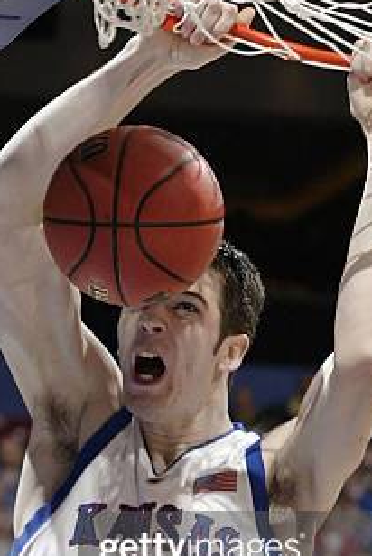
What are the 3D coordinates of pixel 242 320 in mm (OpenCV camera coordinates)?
(117, 88, 3991)

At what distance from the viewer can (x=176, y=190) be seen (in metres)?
3.89

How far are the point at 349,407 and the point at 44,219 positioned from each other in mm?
734

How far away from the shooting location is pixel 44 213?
3.91 metres

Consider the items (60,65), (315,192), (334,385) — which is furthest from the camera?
(315,192)

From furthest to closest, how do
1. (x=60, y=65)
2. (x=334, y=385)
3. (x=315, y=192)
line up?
(x=315, y=192) → (x=60, y=65) → (x=334, y=385)

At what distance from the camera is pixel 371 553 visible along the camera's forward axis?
11.2 meters

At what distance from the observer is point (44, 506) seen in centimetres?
386

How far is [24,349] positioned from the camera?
3887mm

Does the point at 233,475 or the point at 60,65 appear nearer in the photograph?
the point at 233,475

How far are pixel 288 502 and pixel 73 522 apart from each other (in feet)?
1.40

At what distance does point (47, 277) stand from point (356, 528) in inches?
337

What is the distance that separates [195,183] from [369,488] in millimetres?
9403

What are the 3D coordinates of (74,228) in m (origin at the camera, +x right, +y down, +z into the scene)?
(-0.22, -0.10, 3.87)

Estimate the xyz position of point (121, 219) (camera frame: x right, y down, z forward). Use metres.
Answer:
(-0.13, -0.12, 3.87)

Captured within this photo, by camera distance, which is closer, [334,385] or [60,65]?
[334,385]

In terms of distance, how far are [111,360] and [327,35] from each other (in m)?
0.87

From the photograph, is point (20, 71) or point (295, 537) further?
point (20, 71)

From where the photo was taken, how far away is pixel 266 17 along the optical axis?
14.0 ft

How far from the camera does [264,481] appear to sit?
3.84m

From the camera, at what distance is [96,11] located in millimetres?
4049

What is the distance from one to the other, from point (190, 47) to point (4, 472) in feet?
30.0

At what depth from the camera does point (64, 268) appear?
12.8 ft
